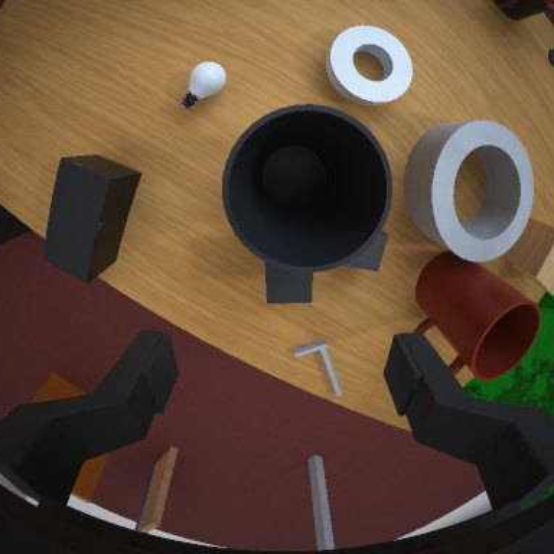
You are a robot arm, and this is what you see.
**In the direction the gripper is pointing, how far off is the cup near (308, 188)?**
16.2 centimeters

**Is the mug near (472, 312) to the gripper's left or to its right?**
right

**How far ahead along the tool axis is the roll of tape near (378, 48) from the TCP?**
15.5 centimeters

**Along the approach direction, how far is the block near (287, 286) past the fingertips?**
11.4 centimeters

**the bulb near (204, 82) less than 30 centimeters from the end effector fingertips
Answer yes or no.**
yes

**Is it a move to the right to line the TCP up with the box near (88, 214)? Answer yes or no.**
no

